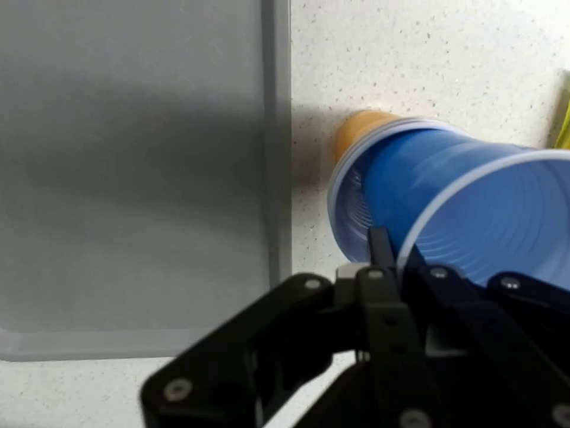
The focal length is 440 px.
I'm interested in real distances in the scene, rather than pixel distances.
The vector from the spot at (140, 173) to the spot at (408, 18) has a length of 234 mm.
The distance separating the spot at (134, 261) and the spot at (519, 135) is roughly 338 mm.
The depth at the spot at (494, 150) is 142 mm.
The depth of the spot at (519, 135) is 341 mm.
